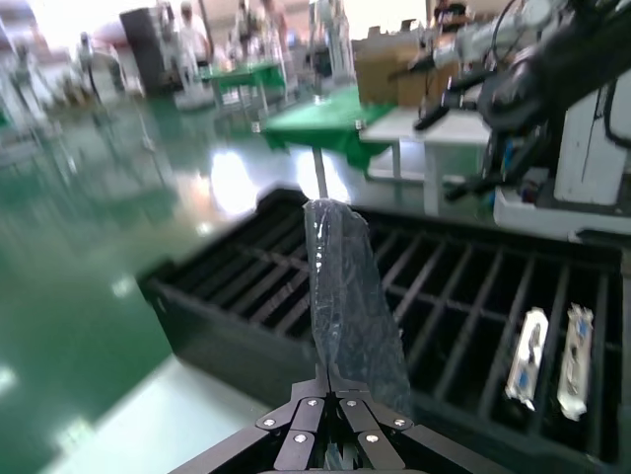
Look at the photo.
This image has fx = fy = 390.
<question>Give the depth of the spot at pixel (383, 200) relative to the camera. Tell me briefly.</question>
<answer>It's about 2.53 meters away.</answer>
<question>Work out how far the spot at pixel (55, 415) is from the camera's viewpoint. Tell me briefly.</question>
<answer>Around 1.53 meters.</answer>
<question>Which has the larger distance to the camera, the spot at pixel (109, 232) or the spot at pixel (171, 102)? Tell me briefly.</question>
<answer>The spot at pixel (171, 102) is farther.</answer>
<question>What's the distance to the spot at pixel (93, 19) from the camera position? Tell me briefly.</question>
<answer>Estimated at 7.10 meters.</answer>
<question>What's the distance to the spot at pixel (234, 58) from the camera position? Tell me briefly.</question>
<answer>It's roughly 5.92 meters from the lens.</answer>
<question>Is distance camera to the spot at pixel (29, 17) smaller than 10 meters?</question>
<answer>Yes.</answer>
<question>Now find how far the spot at pixel (234, 58) is from the spot at pixel (383, 200). Tell me briefly.</question>
<answer>Roughly 4.52 meters in a straight line.</answer>
